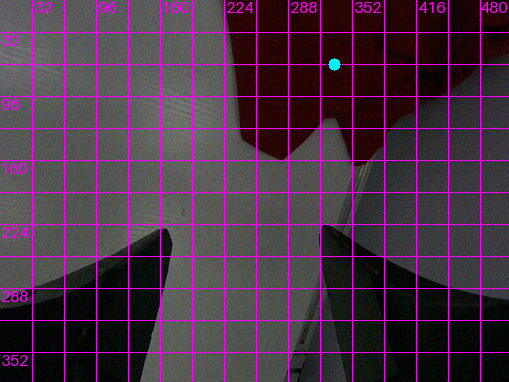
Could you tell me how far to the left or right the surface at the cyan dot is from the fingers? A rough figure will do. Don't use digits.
right by eighty-two millimetres
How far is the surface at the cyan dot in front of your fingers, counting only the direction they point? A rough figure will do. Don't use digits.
two hundred eight millimetres
